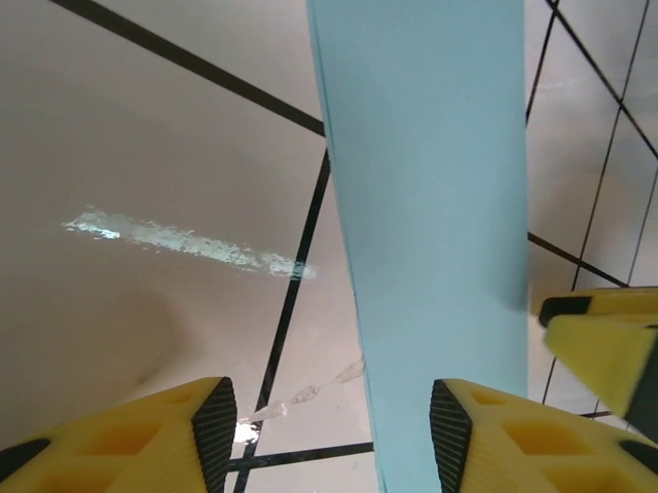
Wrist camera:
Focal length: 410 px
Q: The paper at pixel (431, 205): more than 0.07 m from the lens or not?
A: Yes
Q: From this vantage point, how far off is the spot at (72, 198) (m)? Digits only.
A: 0.083
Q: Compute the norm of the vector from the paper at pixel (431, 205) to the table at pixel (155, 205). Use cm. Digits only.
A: 9.8
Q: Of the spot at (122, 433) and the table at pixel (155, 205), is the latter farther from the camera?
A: Yes
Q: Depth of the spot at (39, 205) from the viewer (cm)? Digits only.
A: 8.0
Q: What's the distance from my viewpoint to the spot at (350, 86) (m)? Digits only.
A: 0.121
